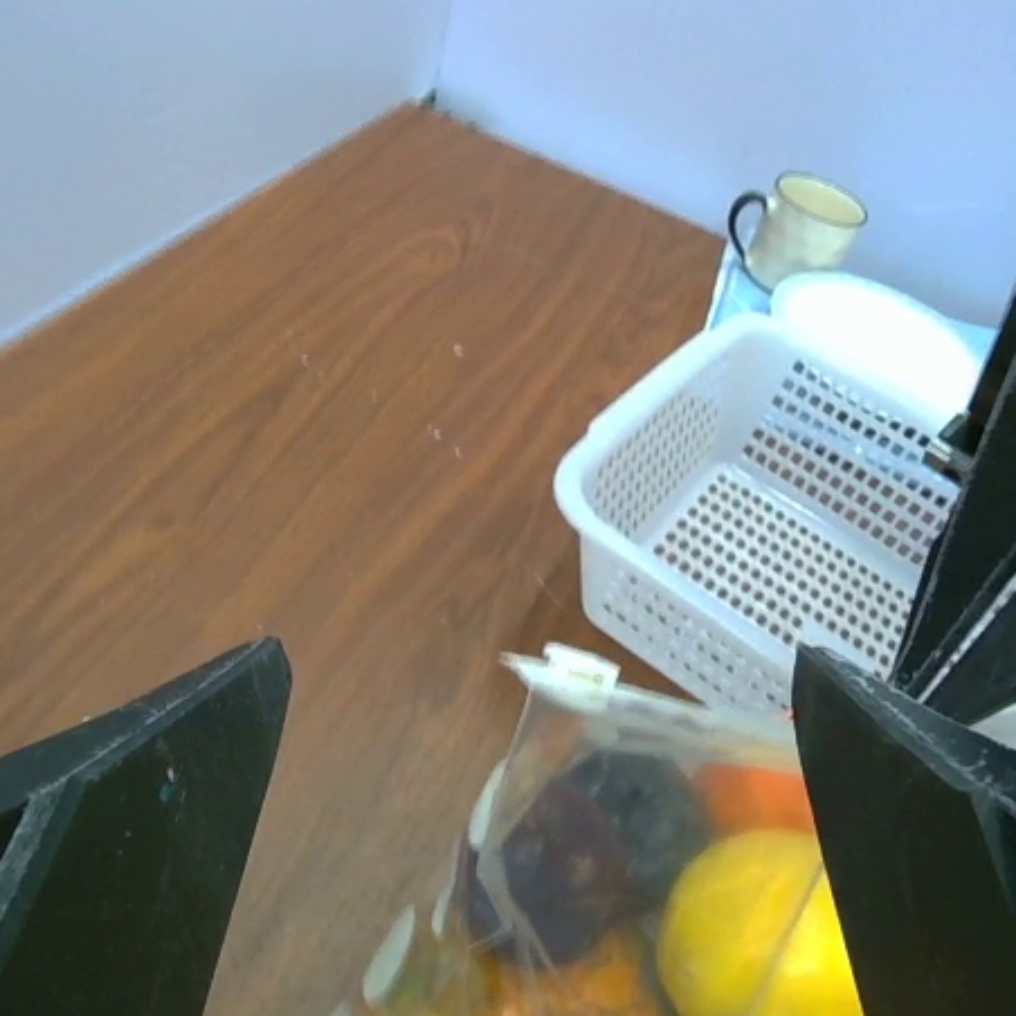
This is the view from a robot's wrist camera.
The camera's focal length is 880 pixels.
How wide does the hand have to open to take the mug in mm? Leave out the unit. 115
